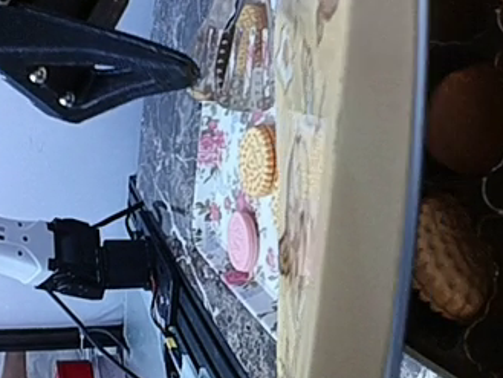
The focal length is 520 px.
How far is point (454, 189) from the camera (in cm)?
14.9
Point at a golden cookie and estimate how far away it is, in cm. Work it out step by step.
Location: (453, 267)
Edge pixels: (447, 317), (460, 206)
Apparent size = √((460 − 447)² + (317 − 206)²) = 112 px
True size ≈ 3.2 cm
Distance = focal length × true size ÷ apparent size = 520 × 3.2 ÷ 112 = 14.9 cm
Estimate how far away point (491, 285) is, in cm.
13.5
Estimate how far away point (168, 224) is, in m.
0.602
